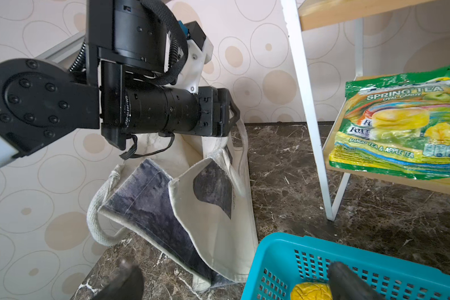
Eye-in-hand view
Prompt: To hold on to the shelf rack near (324, 11) for as long as possible while panning, which way should the camera go, right or left?
Response: Right

Prompt: If someone accidentally deleted half the image and the part of the shelf rack near (324, 11) vanished, which half went, left or right?
Response: Right

